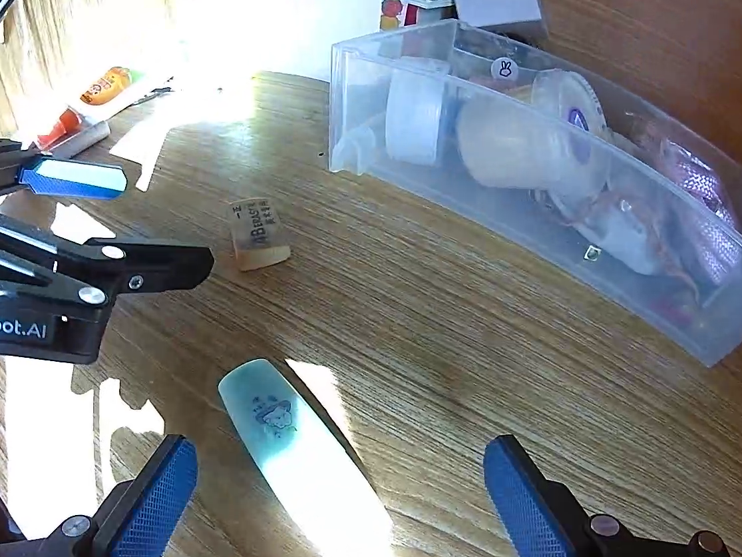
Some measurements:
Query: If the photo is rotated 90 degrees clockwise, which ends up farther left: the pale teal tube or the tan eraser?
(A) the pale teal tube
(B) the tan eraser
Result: A
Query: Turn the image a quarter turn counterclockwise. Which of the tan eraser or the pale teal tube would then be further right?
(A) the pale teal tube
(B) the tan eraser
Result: A
